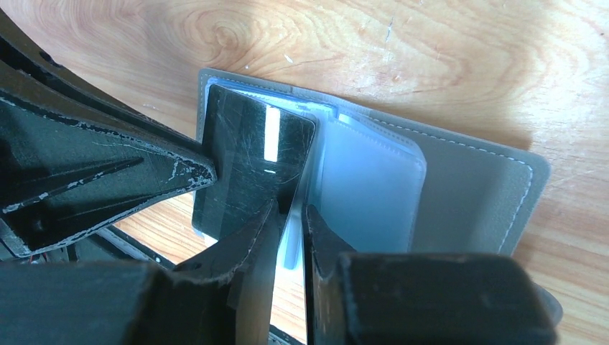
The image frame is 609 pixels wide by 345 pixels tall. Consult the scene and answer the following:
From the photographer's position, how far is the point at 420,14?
110 millimetres

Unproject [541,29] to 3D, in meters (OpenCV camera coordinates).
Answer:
(0.074, -0.044, 0.094)

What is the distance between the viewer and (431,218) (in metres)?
0.12

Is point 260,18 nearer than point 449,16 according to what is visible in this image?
No

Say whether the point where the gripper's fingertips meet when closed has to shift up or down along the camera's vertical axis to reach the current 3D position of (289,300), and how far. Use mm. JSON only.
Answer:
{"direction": "down", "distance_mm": 59}

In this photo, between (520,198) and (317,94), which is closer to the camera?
(520,198)

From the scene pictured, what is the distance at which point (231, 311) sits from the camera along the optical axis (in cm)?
5.9

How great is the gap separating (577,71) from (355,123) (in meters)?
0.07

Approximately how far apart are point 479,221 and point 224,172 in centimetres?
11.6

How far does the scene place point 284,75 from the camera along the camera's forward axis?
0.14m

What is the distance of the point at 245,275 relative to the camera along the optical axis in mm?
71

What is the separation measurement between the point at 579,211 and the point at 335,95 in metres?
0.10

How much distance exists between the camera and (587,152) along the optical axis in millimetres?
97

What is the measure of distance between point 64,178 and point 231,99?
0.08 meters

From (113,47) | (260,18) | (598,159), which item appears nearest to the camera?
(598,159)

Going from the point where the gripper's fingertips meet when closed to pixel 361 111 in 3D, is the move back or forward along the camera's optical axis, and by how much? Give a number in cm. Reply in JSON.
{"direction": "back", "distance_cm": 2.0}

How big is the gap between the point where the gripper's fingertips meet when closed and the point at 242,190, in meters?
0.03

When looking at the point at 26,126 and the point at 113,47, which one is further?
the point at 113,47

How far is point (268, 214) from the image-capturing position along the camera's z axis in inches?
4.80

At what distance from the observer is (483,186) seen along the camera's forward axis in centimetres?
11.3

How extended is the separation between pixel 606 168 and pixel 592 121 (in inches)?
0.61

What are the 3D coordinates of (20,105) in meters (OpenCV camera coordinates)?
(-0.092, -0.021, 0.100)

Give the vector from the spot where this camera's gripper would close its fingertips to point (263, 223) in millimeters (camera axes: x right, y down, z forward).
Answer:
(-8, 1, -39)

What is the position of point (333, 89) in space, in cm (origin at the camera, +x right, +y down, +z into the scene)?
(1.4, -3.5, 13.4)

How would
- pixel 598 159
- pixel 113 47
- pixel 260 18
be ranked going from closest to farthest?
pixel 598 159
pixel 260 18
pixel 113 47

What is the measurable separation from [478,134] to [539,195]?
0.03 m

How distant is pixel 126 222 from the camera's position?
257mm
